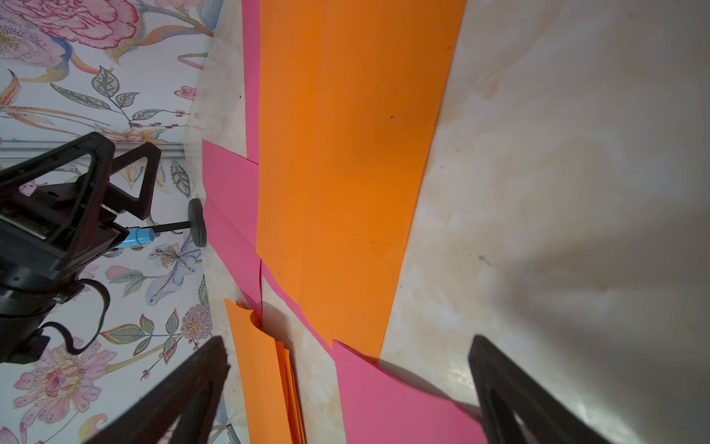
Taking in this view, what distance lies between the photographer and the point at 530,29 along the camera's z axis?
0.086 m

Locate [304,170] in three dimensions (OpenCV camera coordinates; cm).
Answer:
(-3.6, -3.4, 20.9)

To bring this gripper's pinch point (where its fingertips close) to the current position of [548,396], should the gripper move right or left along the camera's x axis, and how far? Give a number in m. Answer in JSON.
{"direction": "right", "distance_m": 0.053}

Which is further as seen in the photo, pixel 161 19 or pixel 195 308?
pixel 195 308

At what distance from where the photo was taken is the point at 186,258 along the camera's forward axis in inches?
27.51

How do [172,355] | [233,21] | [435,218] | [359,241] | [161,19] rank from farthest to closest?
[172,355] > [161,19] > [233,21] > [359,241] > [435,218]

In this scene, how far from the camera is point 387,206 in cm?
14.4

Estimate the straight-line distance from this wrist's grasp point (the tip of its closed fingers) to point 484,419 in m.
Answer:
0.051

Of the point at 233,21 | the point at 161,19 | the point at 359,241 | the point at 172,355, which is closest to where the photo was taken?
the point at 359,241

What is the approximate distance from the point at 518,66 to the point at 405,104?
0.161 feet

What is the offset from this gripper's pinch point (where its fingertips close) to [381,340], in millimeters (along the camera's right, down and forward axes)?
(22, 27, 67)

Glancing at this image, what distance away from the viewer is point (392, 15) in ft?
0.416

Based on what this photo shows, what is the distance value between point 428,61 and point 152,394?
15.1 centimetres

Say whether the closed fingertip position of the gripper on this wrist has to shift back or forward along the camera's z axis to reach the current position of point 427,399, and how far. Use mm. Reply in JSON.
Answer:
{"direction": "forward", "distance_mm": 39}

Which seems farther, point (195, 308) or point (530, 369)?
point (195, 308)

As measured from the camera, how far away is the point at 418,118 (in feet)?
0.402

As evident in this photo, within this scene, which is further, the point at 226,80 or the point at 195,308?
the point at 195,308

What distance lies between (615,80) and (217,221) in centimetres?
51.5

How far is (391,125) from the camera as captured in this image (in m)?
0.136

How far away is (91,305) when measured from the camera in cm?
57.5

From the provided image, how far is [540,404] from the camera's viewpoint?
63mm

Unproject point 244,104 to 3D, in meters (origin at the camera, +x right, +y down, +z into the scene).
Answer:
(-0.121, -0.120, 0.295)

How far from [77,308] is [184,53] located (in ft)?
1.936

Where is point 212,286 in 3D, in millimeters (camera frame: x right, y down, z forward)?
(-323, 165, 597)

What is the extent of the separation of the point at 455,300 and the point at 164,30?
18.18 inches

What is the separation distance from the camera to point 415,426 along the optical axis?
0.467 feet

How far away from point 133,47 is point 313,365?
1.526 ft
